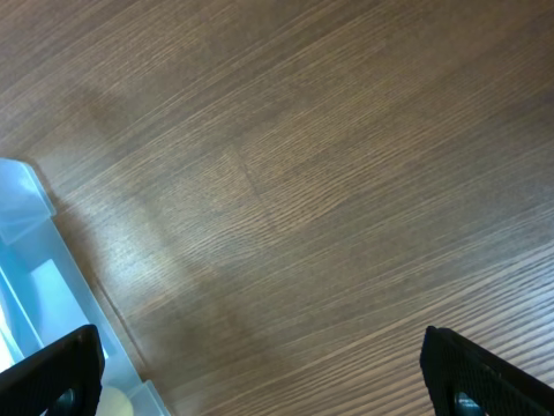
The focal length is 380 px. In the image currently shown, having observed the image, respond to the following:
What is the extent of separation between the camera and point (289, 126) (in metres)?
0.348

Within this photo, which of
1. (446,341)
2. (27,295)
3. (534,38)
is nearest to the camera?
(446,341)

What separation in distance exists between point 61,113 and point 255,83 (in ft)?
0.685

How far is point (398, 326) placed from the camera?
345 millimetres

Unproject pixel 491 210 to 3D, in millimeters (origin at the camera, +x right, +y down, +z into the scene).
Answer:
(185, 2, 325)

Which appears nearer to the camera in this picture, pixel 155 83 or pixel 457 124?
pixel 457 124

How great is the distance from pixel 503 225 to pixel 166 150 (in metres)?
0.317

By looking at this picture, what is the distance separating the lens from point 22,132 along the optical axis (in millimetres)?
395

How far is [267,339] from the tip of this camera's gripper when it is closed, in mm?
288

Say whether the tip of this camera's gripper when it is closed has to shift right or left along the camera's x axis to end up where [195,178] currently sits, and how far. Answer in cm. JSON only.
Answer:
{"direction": "left", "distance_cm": 7.8}

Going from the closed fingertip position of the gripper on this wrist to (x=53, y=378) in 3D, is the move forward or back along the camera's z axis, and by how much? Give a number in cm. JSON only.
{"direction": "back", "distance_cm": 2.3}

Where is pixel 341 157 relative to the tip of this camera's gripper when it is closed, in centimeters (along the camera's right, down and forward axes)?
(6.0, -8.0, 24.7)

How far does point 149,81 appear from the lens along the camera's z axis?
1.203 ft

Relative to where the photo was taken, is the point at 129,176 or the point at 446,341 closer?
the point at 446,341

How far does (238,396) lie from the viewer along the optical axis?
0.377 metres

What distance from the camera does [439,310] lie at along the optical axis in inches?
13.32

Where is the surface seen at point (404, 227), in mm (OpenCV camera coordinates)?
(115, 17, 338)

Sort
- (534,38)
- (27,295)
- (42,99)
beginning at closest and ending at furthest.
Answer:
(534,38)
(27,295)
(42,99)

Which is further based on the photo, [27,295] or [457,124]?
[27,295]

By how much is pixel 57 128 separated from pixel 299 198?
10.44 inches

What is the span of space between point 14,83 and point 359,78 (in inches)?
14.14

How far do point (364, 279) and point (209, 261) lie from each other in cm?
15.0

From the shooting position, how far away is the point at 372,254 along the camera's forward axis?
34.4 cm

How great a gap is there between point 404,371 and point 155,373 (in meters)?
0.251

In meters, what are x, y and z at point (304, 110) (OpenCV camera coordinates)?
(0.025, -0.090, 0.344)

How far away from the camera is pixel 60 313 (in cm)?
39.5

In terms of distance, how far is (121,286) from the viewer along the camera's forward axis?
1.276 ft
